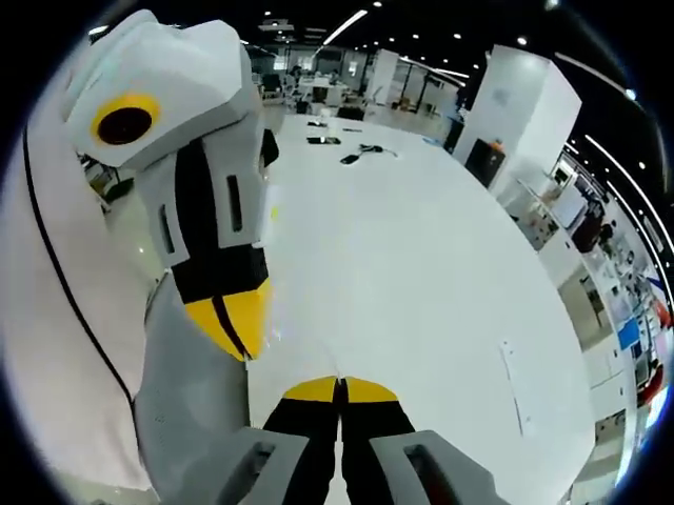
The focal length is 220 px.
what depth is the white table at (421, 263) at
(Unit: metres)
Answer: Close to 0.551 metres.
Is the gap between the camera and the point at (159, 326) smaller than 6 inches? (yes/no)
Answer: no
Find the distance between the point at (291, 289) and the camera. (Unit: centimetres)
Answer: Looks like 44.2 centimetres.
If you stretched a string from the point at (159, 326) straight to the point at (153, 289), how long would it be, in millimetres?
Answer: Close to 63 millimetres.
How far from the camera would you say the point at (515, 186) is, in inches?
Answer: Depth: 77.2 inches.
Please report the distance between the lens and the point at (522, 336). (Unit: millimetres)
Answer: Looks like 461 millimetres.
